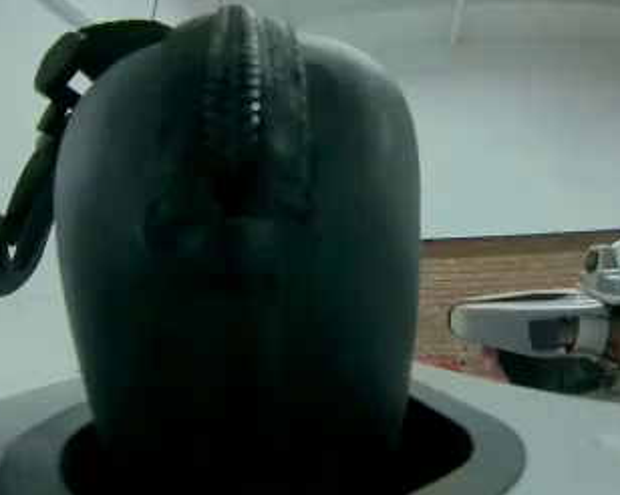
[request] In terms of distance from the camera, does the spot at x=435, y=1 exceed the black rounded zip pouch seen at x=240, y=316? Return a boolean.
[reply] true
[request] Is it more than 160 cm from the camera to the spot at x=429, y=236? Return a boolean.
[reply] true
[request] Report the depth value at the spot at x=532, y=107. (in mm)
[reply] Close to 1991 mm.
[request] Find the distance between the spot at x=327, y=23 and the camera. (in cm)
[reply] Roughly 200 cm.
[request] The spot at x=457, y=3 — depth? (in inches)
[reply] Roughly 66 in from the viewpoint.
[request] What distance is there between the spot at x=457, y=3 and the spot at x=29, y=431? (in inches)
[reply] About 103 in apart.
